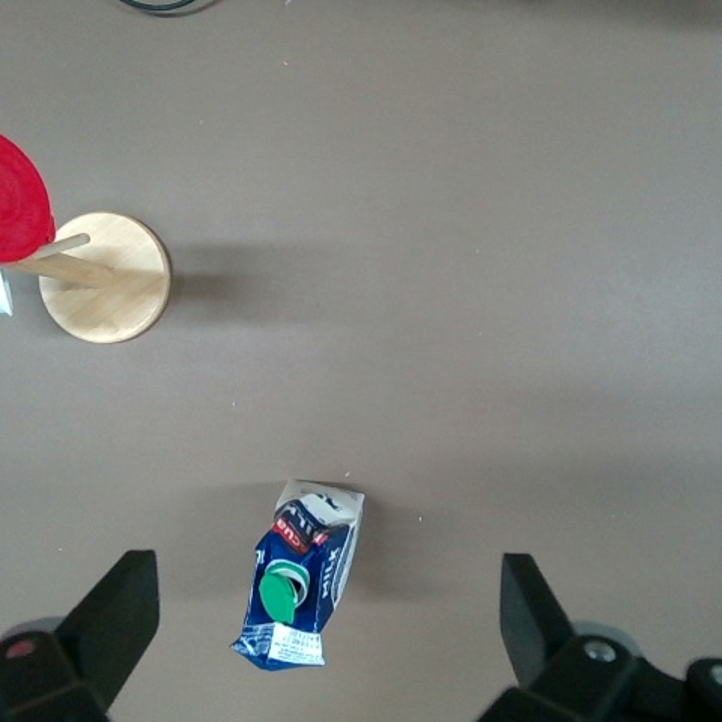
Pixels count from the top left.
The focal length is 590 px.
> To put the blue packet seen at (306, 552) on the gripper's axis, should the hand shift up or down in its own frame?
down
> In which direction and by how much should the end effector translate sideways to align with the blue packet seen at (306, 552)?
left: 3.1 cm
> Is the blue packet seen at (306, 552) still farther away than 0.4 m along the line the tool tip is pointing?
no
